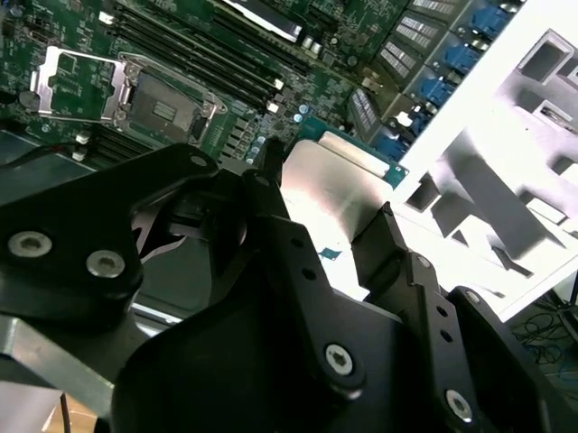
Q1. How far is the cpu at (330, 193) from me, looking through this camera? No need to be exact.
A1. 151mm

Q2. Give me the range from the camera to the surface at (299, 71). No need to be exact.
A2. 303mm

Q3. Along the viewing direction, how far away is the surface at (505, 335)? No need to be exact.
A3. 101mm

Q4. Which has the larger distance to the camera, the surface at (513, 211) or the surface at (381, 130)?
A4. The surface at (513, 211)

